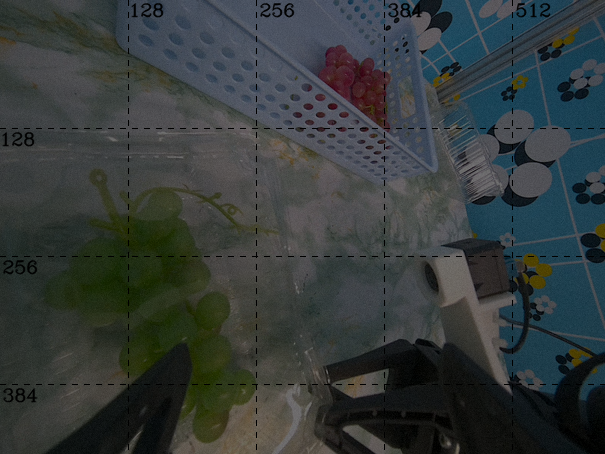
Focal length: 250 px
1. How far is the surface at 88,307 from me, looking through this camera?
Roughly 13.3 cm.
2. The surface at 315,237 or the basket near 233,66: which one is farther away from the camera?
The surface at 315,237, by depth.
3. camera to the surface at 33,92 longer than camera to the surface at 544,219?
nope
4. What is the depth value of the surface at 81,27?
I'd say 16.7 cm.
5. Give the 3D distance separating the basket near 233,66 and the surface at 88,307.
That's roughly 16.7 cm.
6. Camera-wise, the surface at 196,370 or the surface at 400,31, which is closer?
It looks like the surface at 196,370 is nearer.
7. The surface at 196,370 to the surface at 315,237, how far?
roughly 15.9 cm
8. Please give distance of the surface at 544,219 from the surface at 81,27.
About 81.9 cm, straight-line.
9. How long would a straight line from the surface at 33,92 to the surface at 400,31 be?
That's roughly 45.1 cm.
